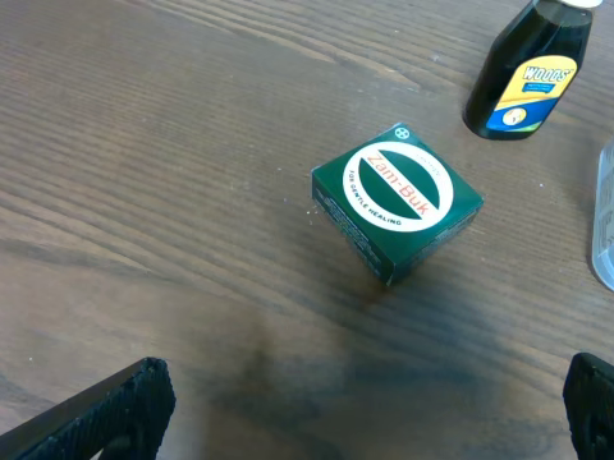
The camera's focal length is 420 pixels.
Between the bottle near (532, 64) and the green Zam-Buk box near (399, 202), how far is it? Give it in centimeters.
approximately 10.7 centimeters
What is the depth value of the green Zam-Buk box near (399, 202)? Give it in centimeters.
approximately 20.4 centimeters
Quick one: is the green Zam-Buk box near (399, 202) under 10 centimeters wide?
yes
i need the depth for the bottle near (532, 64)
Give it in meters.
approximately 0.222 meters
